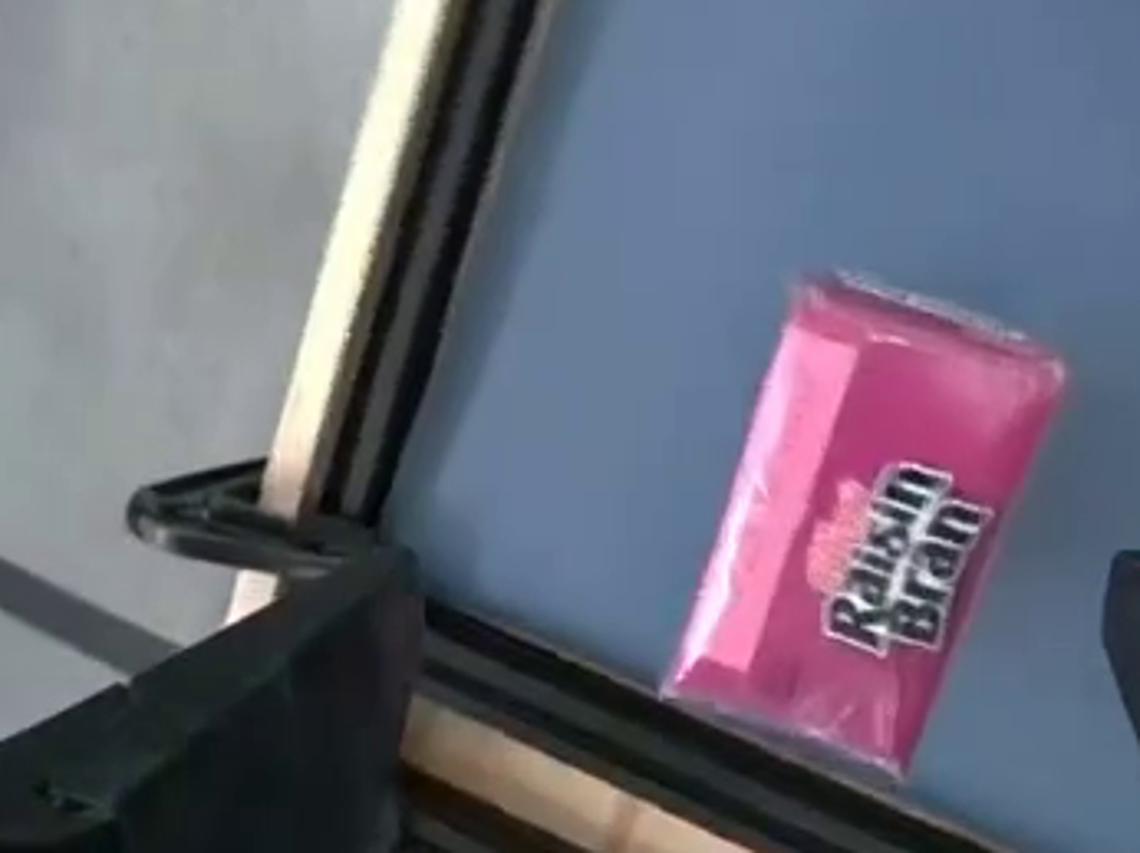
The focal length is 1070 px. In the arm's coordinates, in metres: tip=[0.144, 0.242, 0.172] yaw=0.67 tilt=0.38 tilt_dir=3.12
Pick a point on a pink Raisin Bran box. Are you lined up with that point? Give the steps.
Pink Raisin Bran box: pixel (907, 400)
Going straight down, the gripper lands at: (845, 498)
Gap right in the image ≈ 0.009 m
Gap up in the image ≈ 0.015 m
Image right, in the arm's axes = (cos(yaw), sin(yaw)) = (cos(0.67), sin(0.67)) = (0.784, 0.621)
Image up, in the arm's axes = (-sin(yaw), cos(yaw)) = (-0.621, 0.784)
Move = gap right × image right + gap up × image up = 0.009 × (0.784, 0.621) + 0.015 × (-0.621, 0.784) = (-0.002, 0.017) m
Target = tip + move = (0.144, 0.242) + (-0.002, 0.017) = (0.142, 0.259) m
Distance to move = √((-0.002)² + 0.017²) = 0.017 m
Lined up (within 0.02 m)? 0.017 < 0.02, so yes
